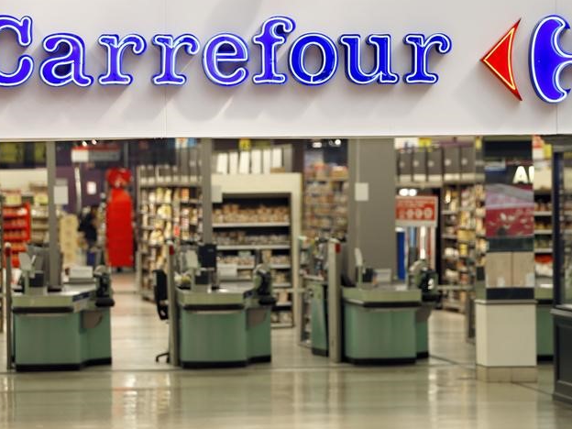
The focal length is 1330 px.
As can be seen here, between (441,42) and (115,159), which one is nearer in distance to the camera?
(441,42)

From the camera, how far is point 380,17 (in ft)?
27.6

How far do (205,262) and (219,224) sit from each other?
13.7ft

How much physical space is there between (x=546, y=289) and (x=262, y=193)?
550 cm

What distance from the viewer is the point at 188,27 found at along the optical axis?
828 centimetres

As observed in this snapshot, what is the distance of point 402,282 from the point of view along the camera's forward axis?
15.5 m

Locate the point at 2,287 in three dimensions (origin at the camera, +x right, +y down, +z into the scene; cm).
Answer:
(-404, 104, 1897)

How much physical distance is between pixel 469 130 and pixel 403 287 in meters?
6.47

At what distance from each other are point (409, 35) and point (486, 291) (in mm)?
5307

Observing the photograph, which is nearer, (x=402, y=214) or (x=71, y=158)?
(x=402, y=214)

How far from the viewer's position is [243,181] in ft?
62.3

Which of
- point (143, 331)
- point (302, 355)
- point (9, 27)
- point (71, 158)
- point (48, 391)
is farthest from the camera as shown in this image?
point (71, 158)

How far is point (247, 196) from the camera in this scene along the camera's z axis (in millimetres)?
19176

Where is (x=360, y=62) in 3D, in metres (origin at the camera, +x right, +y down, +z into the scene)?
(0.47, -0.96, 8.39)

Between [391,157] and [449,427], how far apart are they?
21.3ft

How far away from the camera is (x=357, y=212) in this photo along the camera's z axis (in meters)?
17.2

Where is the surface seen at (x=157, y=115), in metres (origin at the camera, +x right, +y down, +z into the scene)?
(-0.80, -0.61, 8.27)

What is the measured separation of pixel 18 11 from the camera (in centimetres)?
823

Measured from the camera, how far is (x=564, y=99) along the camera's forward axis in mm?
8541

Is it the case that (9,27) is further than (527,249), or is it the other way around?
(527,249)

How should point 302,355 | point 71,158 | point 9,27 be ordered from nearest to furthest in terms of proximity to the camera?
point 9,27, point 302,355, point 71,158

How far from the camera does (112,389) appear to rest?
514 inches

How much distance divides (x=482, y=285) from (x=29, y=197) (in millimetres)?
11998
